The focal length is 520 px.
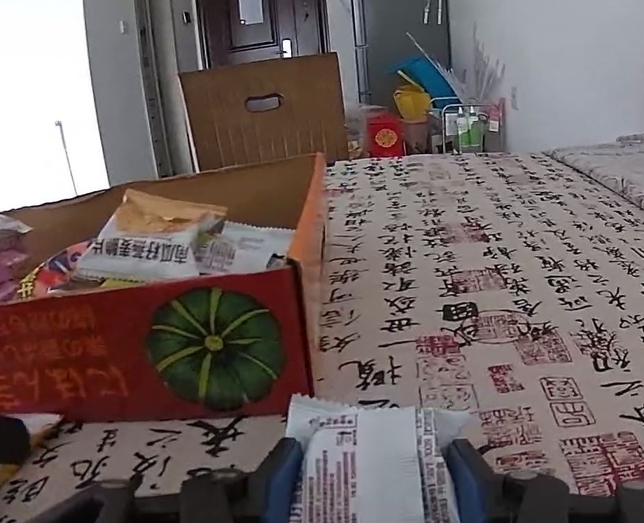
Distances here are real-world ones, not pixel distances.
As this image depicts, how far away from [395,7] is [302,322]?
3055 mm

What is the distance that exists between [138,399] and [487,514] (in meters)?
0.179

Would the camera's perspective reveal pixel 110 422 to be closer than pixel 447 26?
Yes

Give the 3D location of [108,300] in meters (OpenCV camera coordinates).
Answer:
(-0.087, 0.014, 0.200)

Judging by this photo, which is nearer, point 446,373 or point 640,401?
point 640,401

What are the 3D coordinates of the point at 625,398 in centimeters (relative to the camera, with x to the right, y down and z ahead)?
(13.4, 5.8, 19.7)

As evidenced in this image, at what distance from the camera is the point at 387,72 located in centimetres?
295.5

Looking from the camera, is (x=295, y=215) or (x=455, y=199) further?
(x=455, y=199)

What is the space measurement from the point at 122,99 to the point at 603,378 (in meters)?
3.269

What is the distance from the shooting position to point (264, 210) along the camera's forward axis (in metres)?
0.417

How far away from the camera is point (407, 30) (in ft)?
9.378

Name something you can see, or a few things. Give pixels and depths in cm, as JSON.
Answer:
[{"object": "calligraphy-printed cloth", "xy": [549, 314], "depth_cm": 27.3}, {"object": "crinkled white packet", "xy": [374, 475], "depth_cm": 12.2}]

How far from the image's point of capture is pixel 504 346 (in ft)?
0.821

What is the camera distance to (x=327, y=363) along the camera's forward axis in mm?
257

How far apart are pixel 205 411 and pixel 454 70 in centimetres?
293.4

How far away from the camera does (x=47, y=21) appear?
2397mm

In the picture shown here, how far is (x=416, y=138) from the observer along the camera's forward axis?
2.265m

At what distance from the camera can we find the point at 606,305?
276 millimetres
